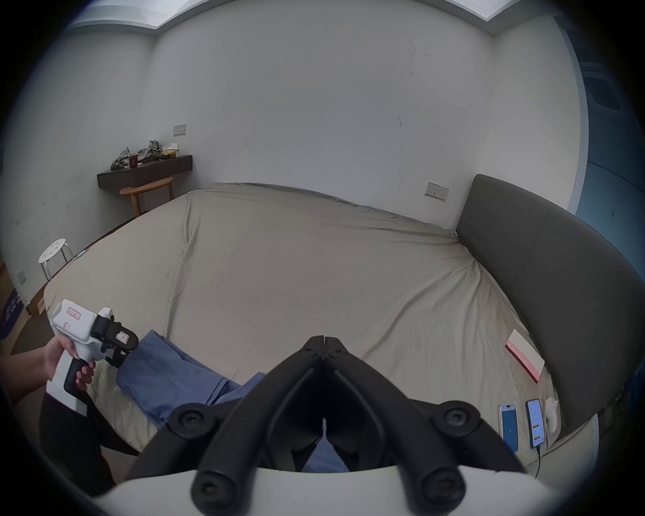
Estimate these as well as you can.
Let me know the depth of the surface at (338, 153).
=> 119cm
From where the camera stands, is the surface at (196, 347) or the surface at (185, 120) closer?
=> the surface at (196, 347)
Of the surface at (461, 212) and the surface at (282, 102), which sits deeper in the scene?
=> the surface at (461, 212)
